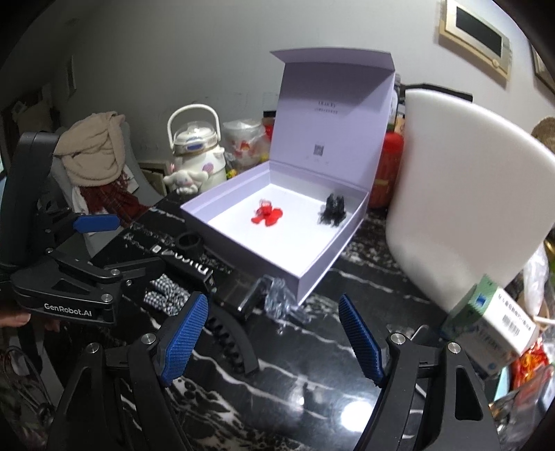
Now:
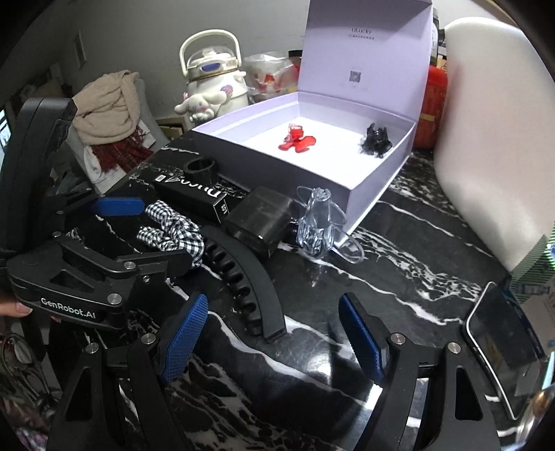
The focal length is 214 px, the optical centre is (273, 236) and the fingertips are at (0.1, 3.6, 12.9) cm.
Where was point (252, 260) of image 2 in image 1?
[234, 322]
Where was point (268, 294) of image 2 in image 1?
[246, 345]
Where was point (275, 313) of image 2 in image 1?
[251, 357]
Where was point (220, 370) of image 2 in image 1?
[217, 395]
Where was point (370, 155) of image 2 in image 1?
[327, 224]
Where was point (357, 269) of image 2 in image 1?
[309, 325]
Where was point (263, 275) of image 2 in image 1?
[241, 333]
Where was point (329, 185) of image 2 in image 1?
[285, 275]
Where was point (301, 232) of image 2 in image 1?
[267, 304]
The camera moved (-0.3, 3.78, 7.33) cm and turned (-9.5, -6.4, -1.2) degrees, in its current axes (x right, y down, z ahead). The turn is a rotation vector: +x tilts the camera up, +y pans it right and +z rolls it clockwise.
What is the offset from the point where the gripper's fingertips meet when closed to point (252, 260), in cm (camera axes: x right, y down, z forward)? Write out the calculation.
Match in image 1: (234, 322)
Lens distortion: too large to triangulate
Depth by eye ~ 15.3 cm
Right of the camera = (x - centre x) * depth / focal length = (252 - 273) * 15.3 / 214 = -1.5 cm
Down from the camera = (y - centre y) * depth / focal length = (260 - 236) * 15.3 / 214 = 1.7 cm
From the fingertips = (right, down, depth) - fingertips = (-1.5, 1.7, 15.3) - (0.1, 3.6, 12.9) = (-1.6, -1.9, 2.4) cm
Is that point where the fingertips would close? no
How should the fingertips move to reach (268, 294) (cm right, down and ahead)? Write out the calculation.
Match in image 1: (246, 345)
Lens distortion: too large to triangulate
Depth by eye ~ 13.5 cm
Right of the camera = (x - centre x) * depth / focal length = (268 - 273) * 13.5 / 214 = -0.3 cm
Down from the camera = (y - centre y) * depth / focal length = (294 - 236) * 13.5 / 214 = 3.7 cm
From the fingertips = (right, down, depth) - fingertips = (-0.3, 3.7, 13.5) - (0.1, 3.6, 12.9) = (-0.4, 0.1, 0.6) cm
Is that point where the fingertips would close? maybe
